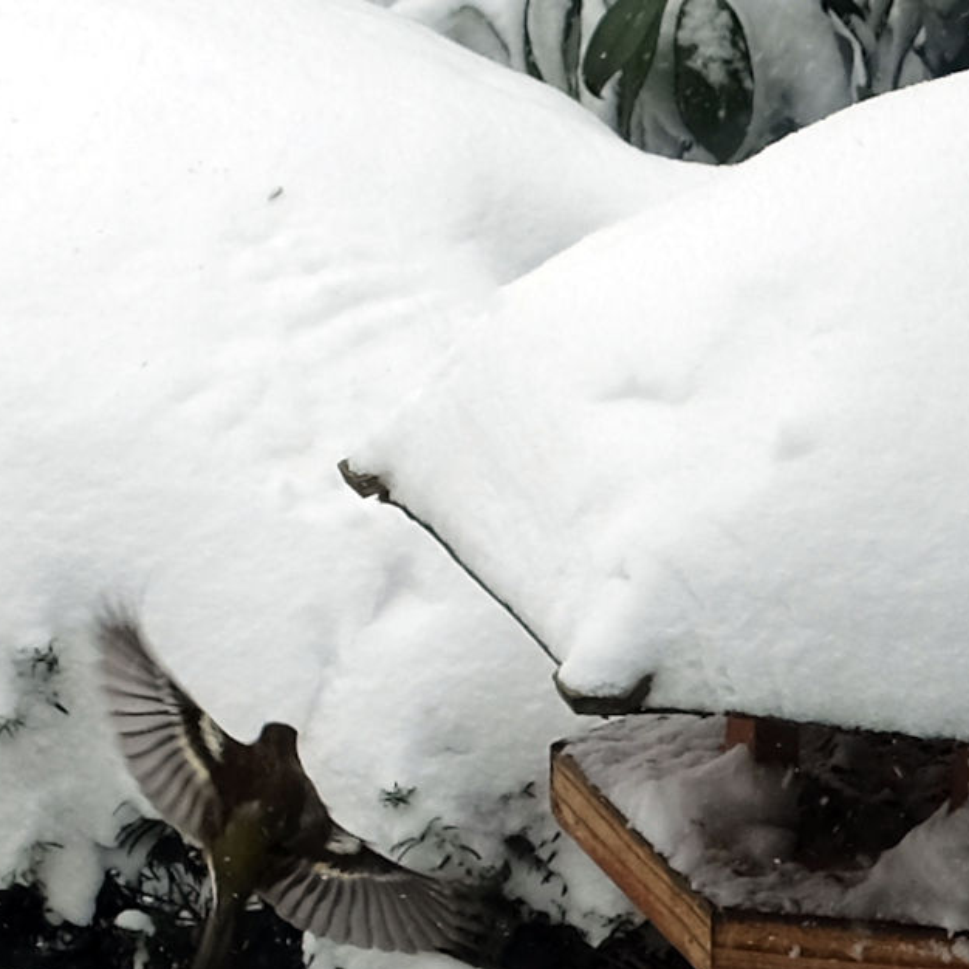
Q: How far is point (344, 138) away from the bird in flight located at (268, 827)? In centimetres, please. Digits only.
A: 53.6
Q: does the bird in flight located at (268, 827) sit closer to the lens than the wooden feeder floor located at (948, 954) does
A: no
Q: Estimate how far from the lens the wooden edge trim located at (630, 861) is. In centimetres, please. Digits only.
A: 139.1
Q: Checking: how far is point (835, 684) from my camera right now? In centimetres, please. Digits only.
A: 117.8
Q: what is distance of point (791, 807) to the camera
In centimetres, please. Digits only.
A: 139.4
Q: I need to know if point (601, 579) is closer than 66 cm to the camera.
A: no
